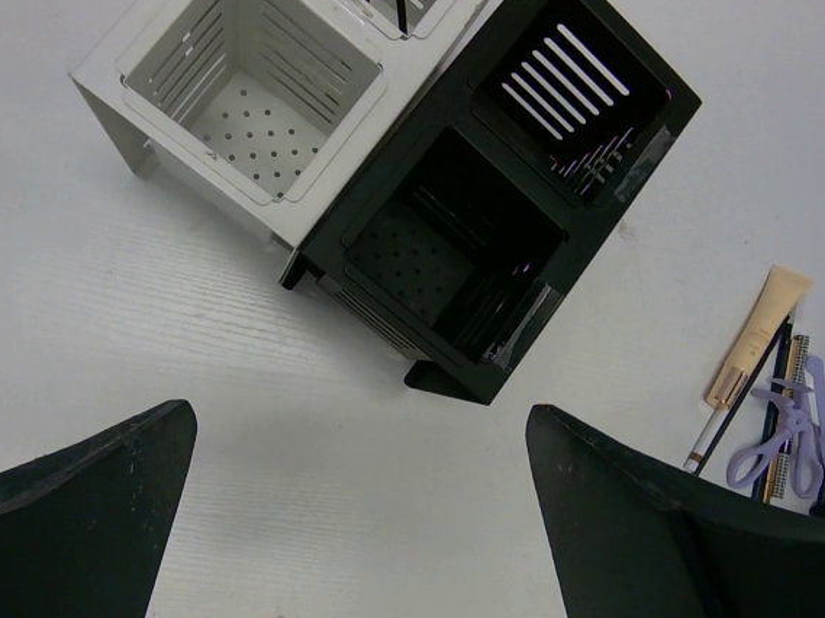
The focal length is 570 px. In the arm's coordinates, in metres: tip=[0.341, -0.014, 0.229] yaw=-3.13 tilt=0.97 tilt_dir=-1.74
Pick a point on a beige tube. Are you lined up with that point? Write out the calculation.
Beige tube: pixel (785, 287)
Spot straight below the gripper: (287, 394)
Offset right in the image ≈ 0.373 m
Offset up in the image ≈ 0.082 m
Image right, in the arm's axes = (cos(yaw), sin(yaw)) = (cos(-3.13), sin(-3.13)) = (-1.000, -0.012)
Image up, in the arm's axes = (-sin(yaw), cos(yaw)) = (0.012, -1.000)
Move = offset right * image right + offset up * image up = 0.373 * (-1.000, -0.012) + 0.082 * (0.012, -1.000) = (-0.372, -0.086) m
Target = tip + move = (0.341, -0.014) + (-0.372, -0.086) = (-0.031, -0.100) m
Length of the move = sqrt((-0.372)^2 + (-0.086)^2) = 0.382 m
Lined up (within 0.02 m)? 0.382 >= 0.02, so no
